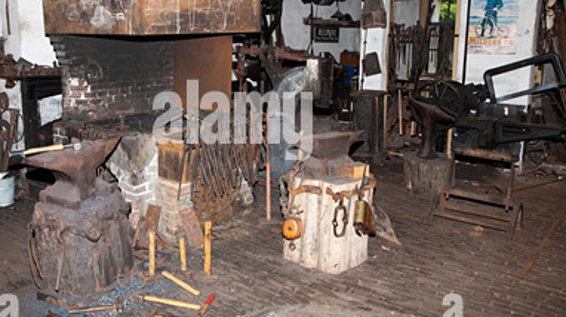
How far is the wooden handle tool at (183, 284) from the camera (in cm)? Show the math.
Edge pixels: (161, 271), (199, 295)
Actual size parallel to the image plane: about 38.4 cm
Apparent size = sqrt((199 - 161)^2 + (295 - 271)^2) = 45 px
Focal length: about 520 px
Distance = focal length * actual size / apparent size = 520 * 38.4 / 45 = 443.7 cm
